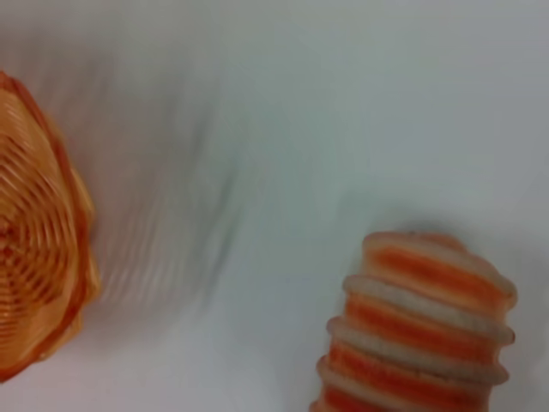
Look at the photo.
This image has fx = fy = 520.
- How much farther into the scene does the point at (331, 69) lie than the point at (479, 382) (cm)?
- 5.9cm
- Please verify whether the lens is less than 38cm from the point at (268, 160).
- Yep
- Report the depth value at the point at (123, 219). Answer in cm.
- 23.3cm
- What's the length of the vector from the point at (479, 382) to the point at (352, 42) (cm)?
- 14.2cm
- The point at (352, 42) is less than 43cm from camera, true?
- Yep
- Where along the depth axis is the point at (203, 47), counting from the camera (cm)?
- 23.6cm
- Looking at this photo, what's the depth of the point at (327, 199) (cm)?
- 21.8cm
